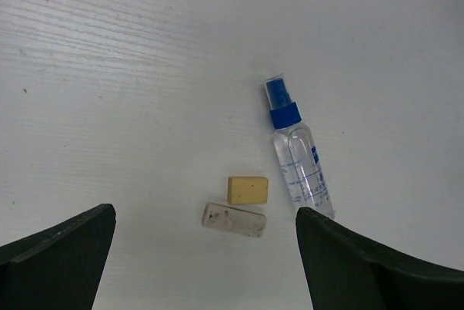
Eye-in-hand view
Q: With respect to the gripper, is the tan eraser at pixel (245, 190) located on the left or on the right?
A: right
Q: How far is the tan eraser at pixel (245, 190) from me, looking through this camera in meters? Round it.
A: 0.25 meters
